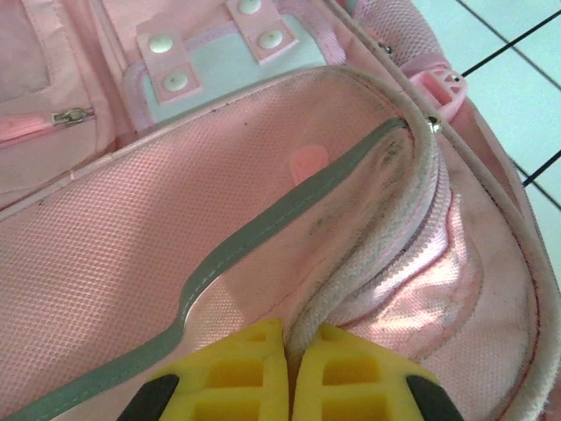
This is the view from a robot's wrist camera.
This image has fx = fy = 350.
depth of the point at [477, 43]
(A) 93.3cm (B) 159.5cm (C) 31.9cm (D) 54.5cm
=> C
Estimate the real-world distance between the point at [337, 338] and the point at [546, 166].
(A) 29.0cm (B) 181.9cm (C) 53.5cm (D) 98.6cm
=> A
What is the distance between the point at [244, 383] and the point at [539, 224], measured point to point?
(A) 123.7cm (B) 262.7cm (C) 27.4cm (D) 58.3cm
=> C
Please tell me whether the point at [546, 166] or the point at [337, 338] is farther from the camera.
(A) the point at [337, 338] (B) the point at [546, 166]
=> B
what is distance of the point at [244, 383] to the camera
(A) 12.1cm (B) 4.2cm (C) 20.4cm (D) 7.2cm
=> D
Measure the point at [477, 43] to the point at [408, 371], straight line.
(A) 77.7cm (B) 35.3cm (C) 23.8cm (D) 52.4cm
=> B
